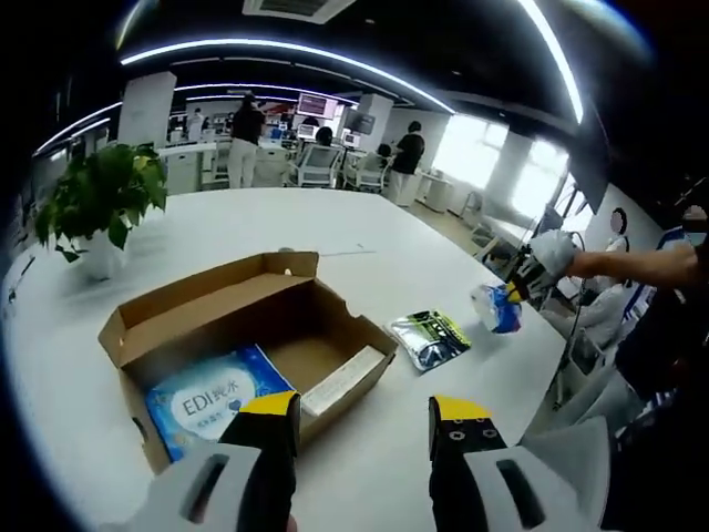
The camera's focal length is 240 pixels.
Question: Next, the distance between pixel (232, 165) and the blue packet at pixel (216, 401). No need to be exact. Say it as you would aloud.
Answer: Two hundred seventy-four centimetres

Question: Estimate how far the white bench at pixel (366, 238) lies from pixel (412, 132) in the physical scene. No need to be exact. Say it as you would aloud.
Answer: Three hundred fourteen centimetres

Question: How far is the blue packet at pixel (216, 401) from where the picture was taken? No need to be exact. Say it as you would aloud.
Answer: Twenty centimetres

